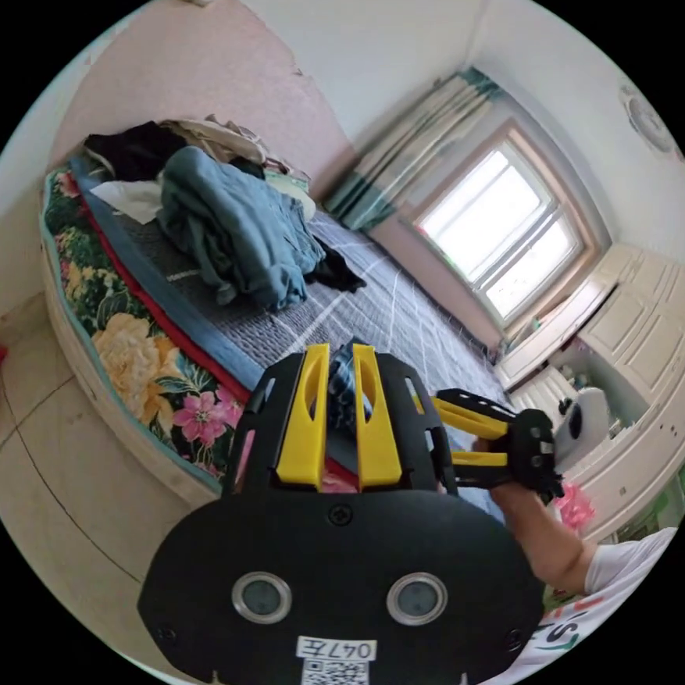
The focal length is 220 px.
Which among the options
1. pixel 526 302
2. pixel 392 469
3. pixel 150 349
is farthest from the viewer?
pixel 526 302

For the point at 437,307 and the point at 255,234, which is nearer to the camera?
the point at 255,234

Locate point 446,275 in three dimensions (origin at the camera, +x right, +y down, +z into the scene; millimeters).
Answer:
(973, -633, 1880)

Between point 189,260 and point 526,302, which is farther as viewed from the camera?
point 526,302

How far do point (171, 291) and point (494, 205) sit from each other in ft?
8.51

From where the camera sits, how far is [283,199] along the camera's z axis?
1.632 ft

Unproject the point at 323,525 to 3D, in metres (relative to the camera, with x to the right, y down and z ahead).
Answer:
(-0.005, 0.045, 0.043)

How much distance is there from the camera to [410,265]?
1920 mm

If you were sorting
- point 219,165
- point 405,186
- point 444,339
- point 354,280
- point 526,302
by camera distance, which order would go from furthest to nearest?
1. point 526,302
2. point 405,186
3. point 444,339
4. point 354,280
5. point 219,165

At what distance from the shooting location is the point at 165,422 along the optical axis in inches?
6.33

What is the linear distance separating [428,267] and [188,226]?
2024mm

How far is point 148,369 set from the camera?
0.536 ft

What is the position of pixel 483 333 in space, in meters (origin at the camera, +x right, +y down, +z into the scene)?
(1.469, -0.102, 2.013)

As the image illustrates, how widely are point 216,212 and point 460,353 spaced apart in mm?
1566

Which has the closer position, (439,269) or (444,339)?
(444,339)

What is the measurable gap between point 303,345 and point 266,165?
0.53 meters

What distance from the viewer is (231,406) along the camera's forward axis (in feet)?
0.65

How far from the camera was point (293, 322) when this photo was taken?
1.144ft

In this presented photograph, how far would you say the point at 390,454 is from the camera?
0.07m

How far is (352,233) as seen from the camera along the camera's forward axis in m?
1.65

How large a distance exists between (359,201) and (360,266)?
0.97m

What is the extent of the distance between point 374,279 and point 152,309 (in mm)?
920

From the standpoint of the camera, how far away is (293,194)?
2.072 ft
